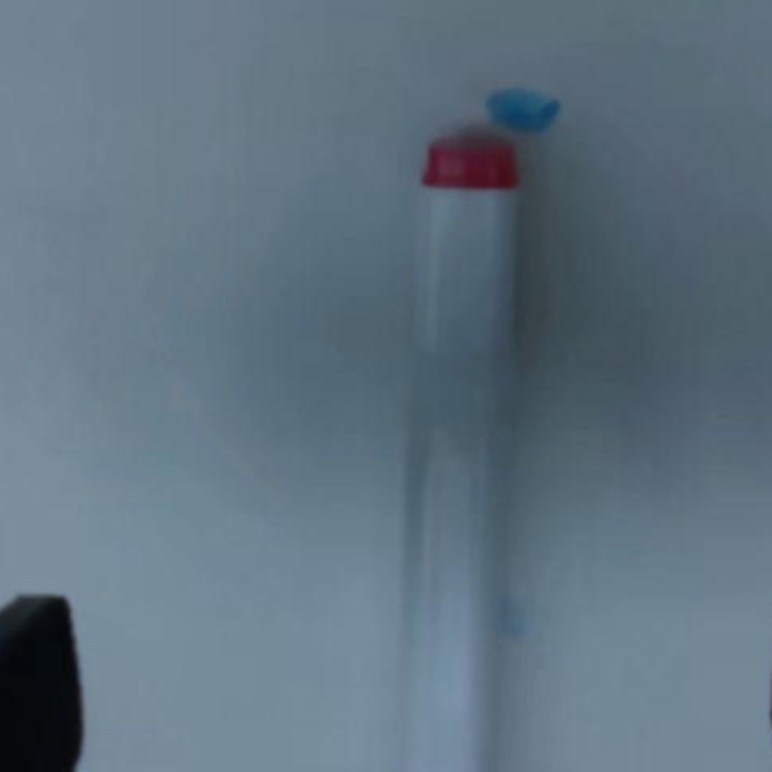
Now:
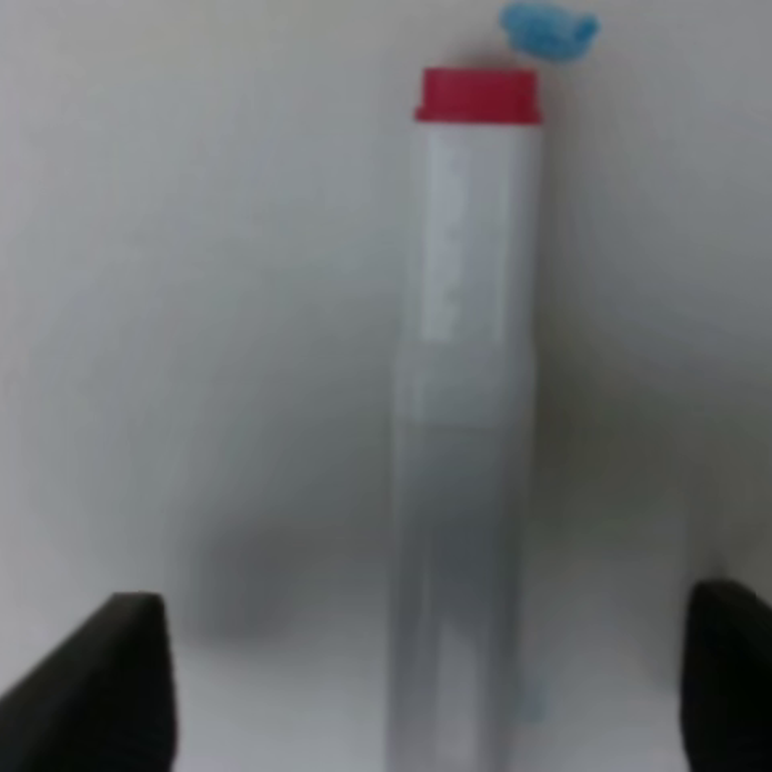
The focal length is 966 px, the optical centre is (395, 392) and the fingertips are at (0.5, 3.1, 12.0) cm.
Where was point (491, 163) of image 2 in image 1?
[480, 215]
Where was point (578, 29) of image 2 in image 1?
[545, 108]
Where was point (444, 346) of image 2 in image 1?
[443, 352]
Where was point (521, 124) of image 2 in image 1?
[503, 188]
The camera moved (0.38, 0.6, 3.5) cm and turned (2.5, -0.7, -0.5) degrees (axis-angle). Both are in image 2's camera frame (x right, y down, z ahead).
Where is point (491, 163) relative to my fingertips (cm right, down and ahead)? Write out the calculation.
In image 1: (480, 215)
Lens distortion: small
Corrected for the turn = (480, 215) rotated by (-2.5, 0.7, 0.5) degrees = (493, 259)
Parallax in y = 259 − 163 = 96 px
Pixels from centre = 259 − 392 = -133 px
Depth = (focal length × move down − pixels from centre × move ahead) ÷ parallax = (966 × 0.6 − (-133) × 3.5) ÷ 96 = (579.6 − (-465.5)) ÷ 96 = 1045.1 ÷ 96 = 10.9 cm
Right of the camera = (x − centre x) × depth ÷ focal length = (491 − 395) × 10.9 ÷ 966 = 1.1 cm
Down from the camera = (y − centre y) × depth ÷ focal length = (163 − 392) × 10.9 ÷ 966 = -2.6 cm
From the fingertips = (right, down, depth) − fingertips = (1.1, -2.6, 10.9) − (0.5, 3.1, 12.0) = (0.6, -5.7, -1.1) cm
Between the fingers? no
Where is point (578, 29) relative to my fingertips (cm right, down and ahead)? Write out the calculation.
In image 1: (545, 108)
Lens distortion: small
Corrected for the turn = (545, 108) rotated by (-2.5, 0.7, 0.5) degrees = (558, 154)
Parallax in y = 154 − 29 = 125 px
Pixels from centre = 154 − 392 = -238 px
Depth = (focal length × move down − pixels from centre × move ahead) ÷ parallax = (966 × 0.6 − (-238) × 3.5) ÷ 125 = (579.6 − (-833)) ÷ 125 = 1412.6 ÷ 125 = 11.3 cm
Right of the camera = (x − centre x) × depth ÷ focal length = (578 − 395) × 11.3 ÷ 966 = 2.1 cm
Down from the camera = (y − centre y) × depth ÷ focal length = (29 − 392) × 11.3 ÷ 966 = -4.2 cm
From the fingertips = (right, down, depth) − fingertips = (2.1, -4.2, 11.3) − (0.5, 3.1, 12.0) = (1.6, -7.3, -0.7) cm
Between the fingers? no
